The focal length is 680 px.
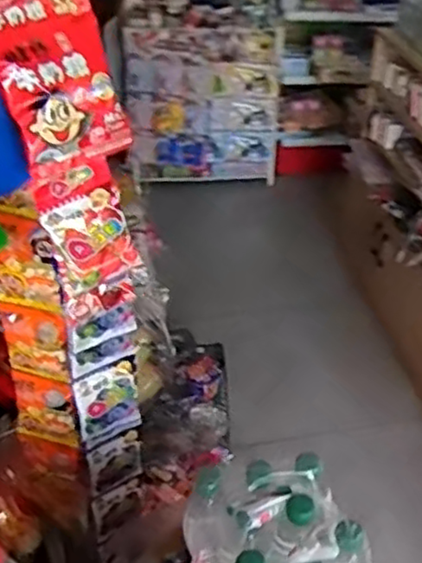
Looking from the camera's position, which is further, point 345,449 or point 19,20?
point 345,449

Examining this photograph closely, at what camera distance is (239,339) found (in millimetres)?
2004

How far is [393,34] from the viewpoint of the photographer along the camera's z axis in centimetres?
210.9

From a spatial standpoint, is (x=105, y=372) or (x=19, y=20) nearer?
(x=19, y=20)

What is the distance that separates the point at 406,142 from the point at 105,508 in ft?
4.963

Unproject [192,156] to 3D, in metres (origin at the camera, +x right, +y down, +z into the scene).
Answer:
(-0.073, -0.523, 2.922)

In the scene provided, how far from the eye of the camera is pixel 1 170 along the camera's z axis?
657mm

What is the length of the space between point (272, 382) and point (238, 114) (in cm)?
132.8

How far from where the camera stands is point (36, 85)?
0.624 meters

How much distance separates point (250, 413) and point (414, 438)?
1.592 ft

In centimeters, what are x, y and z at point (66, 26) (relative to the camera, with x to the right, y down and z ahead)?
(-12.9, -22.9, 64.1)

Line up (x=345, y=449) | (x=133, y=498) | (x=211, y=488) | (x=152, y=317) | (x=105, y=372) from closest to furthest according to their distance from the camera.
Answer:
(x=211, y=488), (x=105, y=372), (x=133, y=498), (x=152, y=317), (x=345, y=449)

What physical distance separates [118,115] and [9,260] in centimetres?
22.6

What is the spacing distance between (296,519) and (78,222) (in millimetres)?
396

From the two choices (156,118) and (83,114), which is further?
(156,118)

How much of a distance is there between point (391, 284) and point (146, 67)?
50.48 inches

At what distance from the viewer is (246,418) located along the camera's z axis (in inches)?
76.94

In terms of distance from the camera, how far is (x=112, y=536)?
3.539 ft

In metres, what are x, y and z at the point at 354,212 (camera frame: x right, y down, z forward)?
(0.507, -0.242, 2.366)

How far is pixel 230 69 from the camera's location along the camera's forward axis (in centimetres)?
276.9

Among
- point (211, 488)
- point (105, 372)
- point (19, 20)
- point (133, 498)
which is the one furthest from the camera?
point (133, 498)

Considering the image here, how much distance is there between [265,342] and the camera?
204.2cm

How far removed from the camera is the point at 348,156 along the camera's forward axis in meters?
2.356
